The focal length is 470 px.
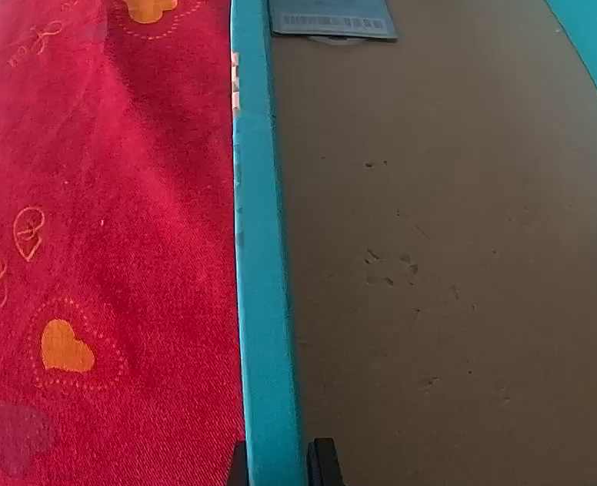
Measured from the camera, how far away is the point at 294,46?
0.643 feet

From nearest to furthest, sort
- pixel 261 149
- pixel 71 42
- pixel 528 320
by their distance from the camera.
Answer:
pixel 261 149
pixel 528 320
pixel 71 42

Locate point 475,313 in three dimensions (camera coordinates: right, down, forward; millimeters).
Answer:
(60, 22, 152)

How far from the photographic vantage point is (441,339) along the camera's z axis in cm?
14.7

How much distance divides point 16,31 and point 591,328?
1.087 feet

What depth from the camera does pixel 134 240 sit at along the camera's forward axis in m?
0.17

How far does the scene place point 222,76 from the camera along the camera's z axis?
212 millimetres

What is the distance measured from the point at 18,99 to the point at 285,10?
13.8cm

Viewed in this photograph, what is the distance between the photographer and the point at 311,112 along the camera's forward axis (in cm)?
18.0

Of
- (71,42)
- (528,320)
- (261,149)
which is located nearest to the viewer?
(261,149)

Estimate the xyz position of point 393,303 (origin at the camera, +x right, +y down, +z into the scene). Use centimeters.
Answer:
(3.1, 1.9, 15.1)

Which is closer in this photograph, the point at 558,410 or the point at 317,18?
the point at 558,410

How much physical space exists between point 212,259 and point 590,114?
0.651 feet

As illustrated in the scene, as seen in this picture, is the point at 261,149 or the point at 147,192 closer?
the point at 261,149

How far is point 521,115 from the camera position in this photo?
19.3 centimetres

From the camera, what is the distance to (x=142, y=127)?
19.1 cm

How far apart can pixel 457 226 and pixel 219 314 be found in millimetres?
91

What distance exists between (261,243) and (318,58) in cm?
12.6

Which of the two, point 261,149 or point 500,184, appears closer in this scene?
point 261,149

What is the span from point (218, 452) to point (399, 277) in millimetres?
83

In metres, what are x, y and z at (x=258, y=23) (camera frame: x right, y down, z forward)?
(-0.010, -0.062, 0.123)

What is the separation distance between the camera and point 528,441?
0.443 ft

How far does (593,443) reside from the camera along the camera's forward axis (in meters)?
0.14
